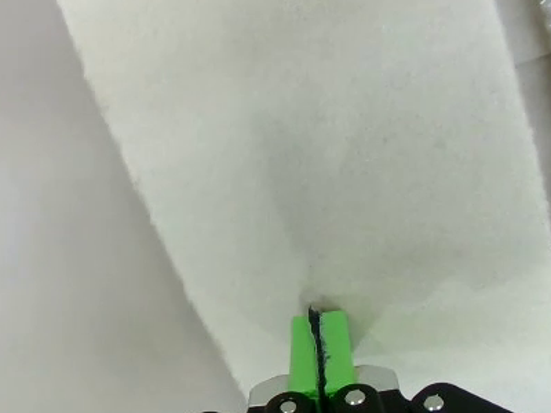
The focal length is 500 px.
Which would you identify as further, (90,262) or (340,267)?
(90,262)

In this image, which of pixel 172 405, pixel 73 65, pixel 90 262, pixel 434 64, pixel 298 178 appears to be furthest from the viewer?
pixel 172 405

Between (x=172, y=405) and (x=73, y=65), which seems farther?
(x=172, y=405)

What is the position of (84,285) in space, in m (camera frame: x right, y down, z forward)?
(-0.107, 0.045, 0.264)

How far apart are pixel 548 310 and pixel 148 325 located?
0.693 feet

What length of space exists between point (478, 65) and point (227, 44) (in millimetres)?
63

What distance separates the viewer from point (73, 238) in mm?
253

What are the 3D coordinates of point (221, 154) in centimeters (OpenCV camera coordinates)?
(-1.5, -1.4, 13.5)

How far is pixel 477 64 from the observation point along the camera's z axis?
108 mm

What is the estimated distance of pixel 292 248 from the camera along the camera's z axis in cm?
14.0

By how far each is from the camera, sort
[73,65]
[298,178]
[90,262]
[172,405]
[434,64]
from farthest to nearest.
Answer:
[172,405] → [90,262] → [73,65] → [298,178] → [434,64]

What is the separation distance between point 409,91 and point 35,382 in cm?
30.6

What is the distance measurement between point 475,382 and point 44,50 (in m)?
0.230

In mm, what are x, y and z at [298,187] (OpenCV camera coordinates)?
(6, -5, 132)

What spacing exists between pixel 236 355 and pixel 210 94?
0.086 m

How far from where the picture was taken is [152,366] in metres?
0.282

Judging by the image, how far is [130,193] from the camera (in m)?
0.240

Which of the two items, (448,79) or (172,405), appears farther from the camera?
(172,405)

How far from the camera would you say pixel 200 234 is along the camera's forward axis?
0.481 ft

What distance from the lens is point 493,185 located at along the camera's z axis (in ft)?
0.384

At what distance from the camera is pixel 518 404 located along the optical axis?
14.1cm

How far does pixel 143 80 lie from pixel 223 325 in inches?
3.16

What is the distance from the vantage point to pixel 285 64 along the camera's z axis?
0.121 m
